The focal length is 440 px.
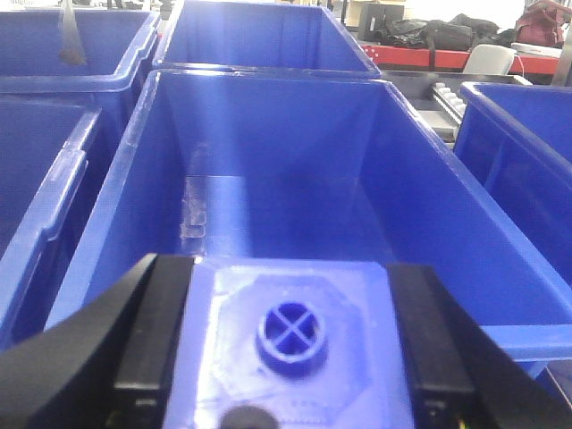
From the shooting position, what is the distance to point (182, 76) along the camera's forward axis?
61.0cm

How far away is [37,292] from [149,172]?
19.5 centimetres

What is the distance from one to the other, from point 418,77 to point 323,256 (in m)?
0.720

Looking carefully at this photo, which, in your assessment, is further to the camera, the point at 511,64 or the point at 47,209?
the point at 511,64

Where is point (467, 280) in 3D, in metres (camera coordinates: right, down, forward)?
(0.183, 0.081, 0.418)

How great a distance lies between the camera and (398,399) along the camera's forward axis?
0.249ft

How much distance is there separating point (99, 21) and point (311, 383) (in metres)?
0.841

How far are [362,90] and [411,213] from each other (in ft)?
0.682

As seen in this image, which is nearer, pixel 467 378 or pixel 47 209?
pixel 467 378

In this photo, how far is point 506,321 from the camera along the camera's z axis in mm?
362

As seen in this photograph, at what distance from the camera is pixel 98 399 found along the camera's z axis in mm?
73

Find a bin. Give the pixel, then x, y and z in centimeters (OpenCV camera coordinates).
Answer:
[269,206], at (-0.7, 1.6, 64.5)

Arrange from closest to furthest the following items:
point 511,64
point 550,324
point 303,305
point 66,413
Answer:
point 66,413 < point 303,305 < point 550,324 < point 511,64

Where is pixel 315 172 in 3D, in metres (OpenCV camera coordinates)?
(0.065, -0.037, 0.705)

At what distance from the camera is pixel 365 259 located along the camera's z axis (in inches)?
22.23

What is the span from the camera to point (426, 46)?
2542 millimetres

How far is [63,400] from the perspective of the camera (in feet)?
0.204

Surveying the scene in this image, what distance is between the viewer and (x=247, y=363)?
0.080m
